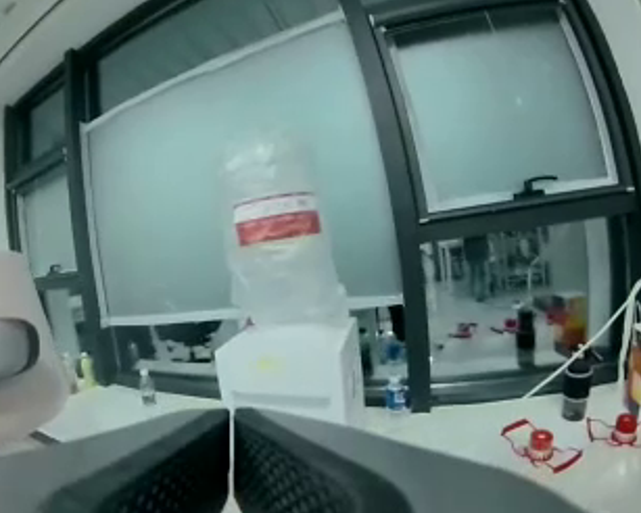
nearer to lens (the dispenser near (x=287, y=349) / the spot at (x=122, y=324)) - the dispenser near (x=287, y=349)
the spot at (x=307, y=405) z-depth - 67.4 centimeters
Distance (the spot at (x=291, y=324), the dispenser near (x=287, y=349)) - 7.5 centimeters
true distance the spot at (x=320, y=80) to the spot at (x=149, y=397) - 151.3 centimeters
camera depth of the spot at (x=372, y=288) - 123.5 centimeters
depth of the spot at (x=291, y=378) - 64.3 centimeters
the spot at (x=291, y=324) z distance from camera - 70.6 centimeters
